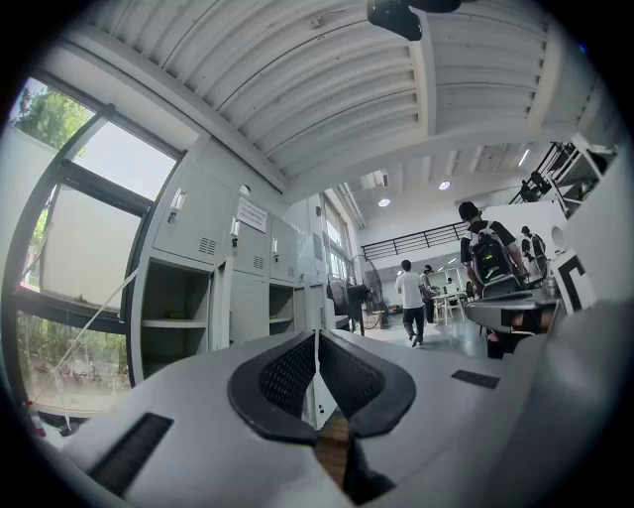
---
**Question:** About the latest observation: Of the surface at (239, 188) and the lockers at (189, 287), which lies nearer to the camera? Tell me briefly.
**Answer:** the lockers at (189, 287)

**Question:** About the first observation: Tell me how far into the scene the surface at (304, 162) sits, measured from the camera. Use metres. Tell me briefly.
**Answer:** Somewhere near 1.71 m.

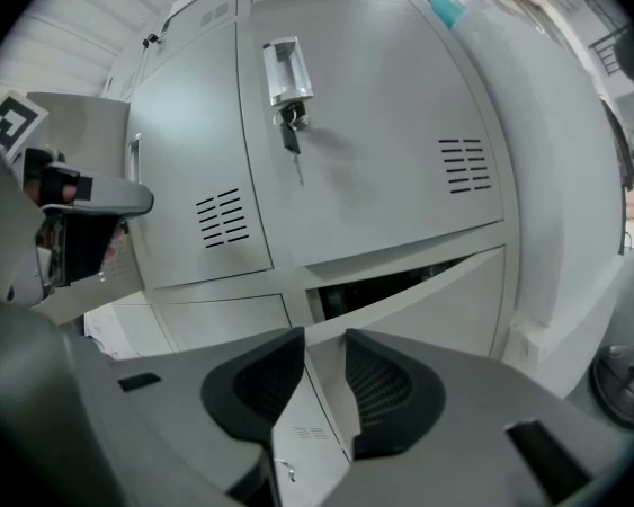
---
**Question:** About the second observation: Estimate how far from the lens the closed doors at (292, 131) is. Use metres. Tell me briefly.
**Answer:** Looks like 0.11 m.

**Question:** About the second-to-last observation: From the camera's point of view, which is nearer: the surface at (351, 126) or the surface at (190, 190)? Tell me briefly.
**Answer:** the surface at (190, 190)

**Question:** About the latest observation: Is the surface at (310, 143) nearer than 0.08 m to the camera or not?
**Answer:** Nope

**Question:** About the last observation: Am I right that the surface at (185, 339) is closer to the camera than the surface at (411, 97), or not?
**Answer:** Nope

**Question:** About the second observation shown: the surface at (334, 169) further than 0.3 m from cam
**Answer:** Nope

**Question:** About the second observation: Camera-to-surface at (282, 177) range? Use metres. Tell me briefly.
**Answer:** The depth is 0.15 m.

